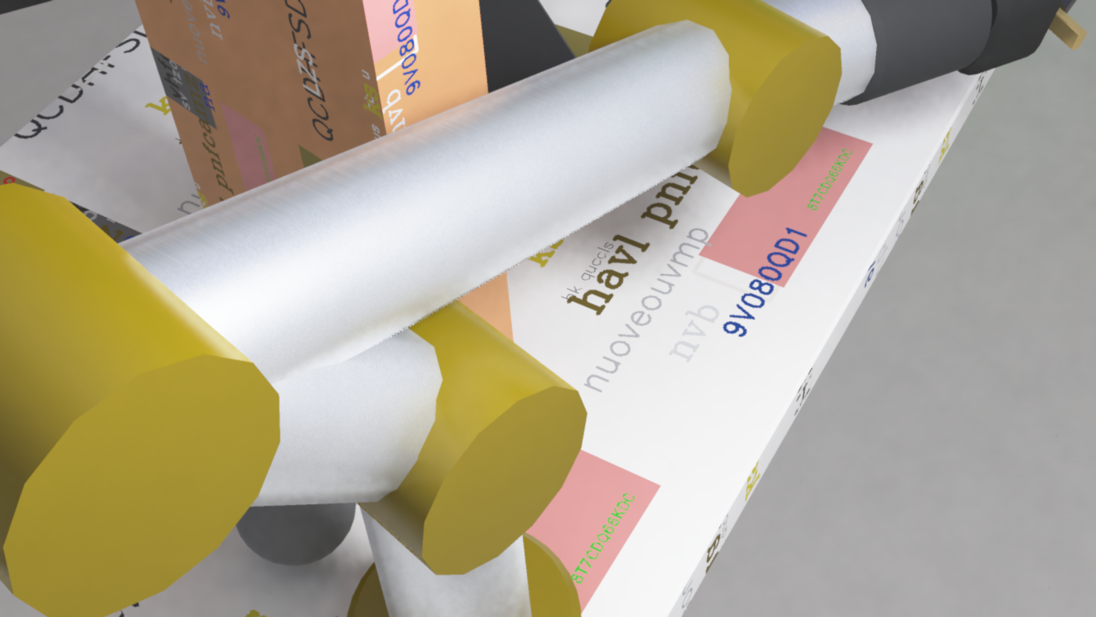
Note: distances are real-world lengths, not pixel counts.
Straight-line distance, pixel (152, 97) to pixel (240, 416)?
23.3 inches
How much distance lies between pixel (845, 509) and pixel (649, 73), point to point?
43.4 inches
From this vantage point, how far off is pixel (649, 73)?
22.0 inches
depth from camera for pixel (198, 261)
15.0 inches
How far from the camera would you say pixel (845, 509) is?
62.1 inches
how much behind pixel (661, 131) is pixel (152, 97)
13.7 inches
